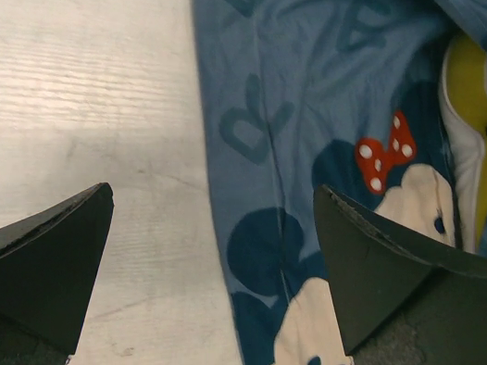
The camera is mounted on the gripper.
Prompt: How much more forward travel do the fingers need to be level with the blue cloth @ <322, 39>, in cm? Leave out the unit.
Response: 17.0

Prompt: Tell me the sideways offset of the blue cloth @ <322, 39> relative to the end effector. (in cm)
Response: 7.9 to the right

